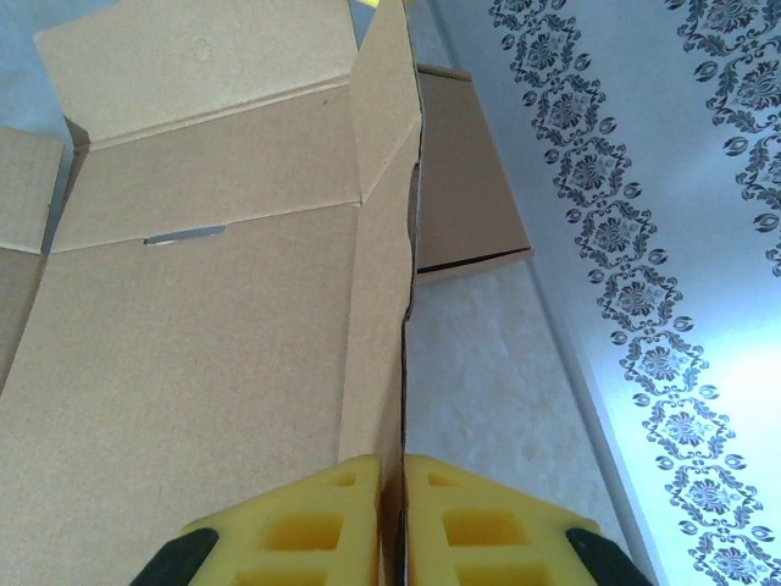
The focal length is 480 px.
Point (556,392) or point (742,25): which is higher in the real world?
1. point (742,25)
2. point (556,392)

1

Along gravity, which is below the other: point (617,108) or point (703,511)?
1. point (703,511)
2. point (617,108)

1

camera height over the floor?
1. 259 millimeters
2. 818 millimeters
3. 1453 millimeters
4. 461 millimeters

1

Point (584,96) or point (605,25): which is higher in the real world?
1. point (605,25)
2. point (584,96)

1

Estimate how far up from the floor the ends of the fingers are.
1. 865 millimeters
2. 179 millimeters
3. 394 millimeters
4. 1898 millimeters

2

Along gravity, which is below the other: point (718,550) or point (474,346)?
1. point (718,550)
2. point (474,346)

2

